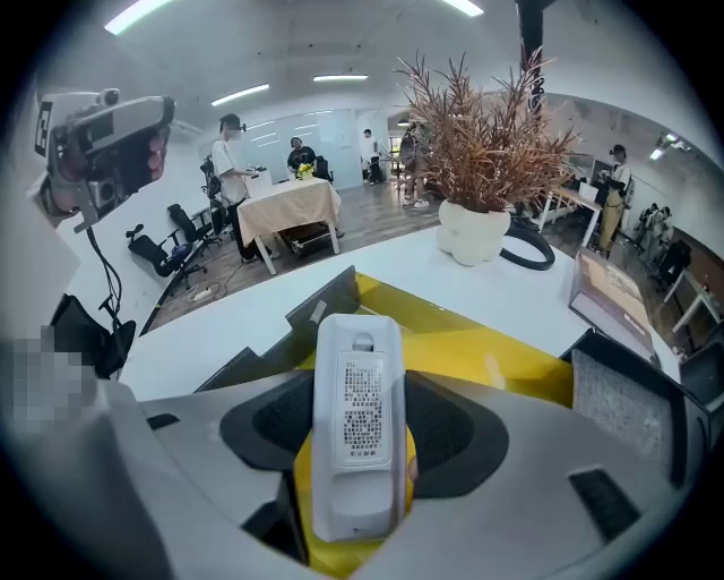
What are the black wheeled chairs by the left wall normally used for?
Sitting on, usually at a desk.
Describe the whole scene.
A wide fisheye view shows a gripper in front of a white table, with a white device bearing a printed label in the middle. A reddish-brown plant in a white pot, a black ring-shaped object and a thick book-like item are also on the table. Behind it is a large room with ceiling lights, office chairs, a cloth-covered table and several people.
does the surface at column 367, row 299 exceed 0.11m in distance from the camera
yes
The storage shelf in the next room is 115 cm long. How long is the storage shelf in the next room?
115 cm
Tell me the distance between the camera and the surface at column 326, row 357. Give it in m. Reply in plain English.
The camera sees the surface at column 326, row 357 at a depth of 0.086m.
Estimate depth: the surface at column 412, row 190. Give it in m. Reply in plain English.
From the viewpoint of this photo, the surface at column 412, row 190 is 2.853m away.
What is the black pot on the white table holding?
The pot is white; it holds a reddish-brown dry-looking plant.
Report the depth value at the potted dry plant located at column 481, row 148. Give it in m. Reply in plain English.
The potted dry plant located at column 481, row 148 appears at a camera distance of 0.119m.
